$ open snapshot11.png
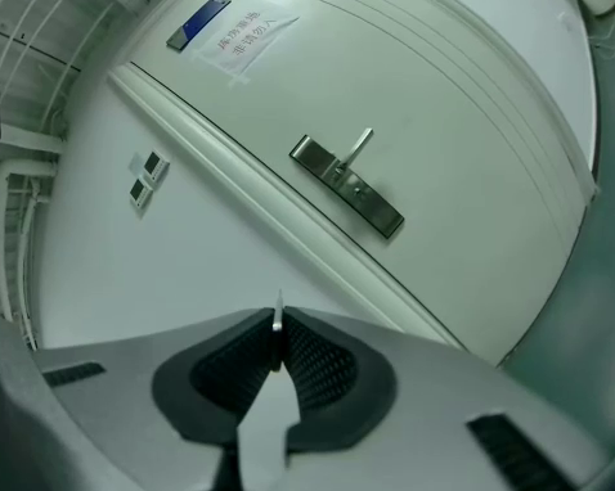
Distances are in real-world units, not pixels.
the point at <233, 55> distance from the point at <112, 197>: 66.8 centimetres
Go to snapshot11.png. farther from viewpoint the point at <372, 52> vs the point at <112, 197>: The point at <112, 197>
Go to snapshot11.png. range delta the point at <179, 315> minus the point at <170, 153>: 11.7 centimetres
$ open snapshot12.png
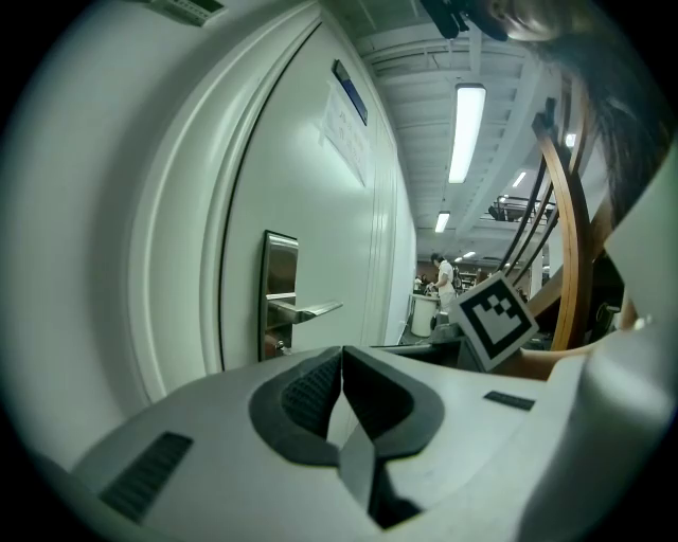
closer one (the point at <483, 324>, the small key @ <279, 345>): The point at <483, 324>
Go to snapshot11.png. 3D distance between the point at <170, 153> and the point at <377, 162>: 59.7 centimetres
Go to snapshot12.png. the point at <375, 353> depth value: 9.3 centimetres
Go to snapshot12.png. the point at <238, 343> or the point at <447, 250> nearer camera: The point at <238, 343>
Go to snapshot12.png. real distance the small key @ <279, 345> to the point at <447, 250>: 435.4 centimetres
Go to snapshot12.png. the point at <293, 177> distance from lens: 26.6 centimetres
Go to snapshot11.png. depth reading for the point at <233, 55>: 38.2 centimetres
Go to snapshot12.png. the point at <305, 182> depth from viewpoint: 29.3 centimetres
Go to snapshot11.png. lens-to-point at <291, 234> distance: 46.8 centimetres
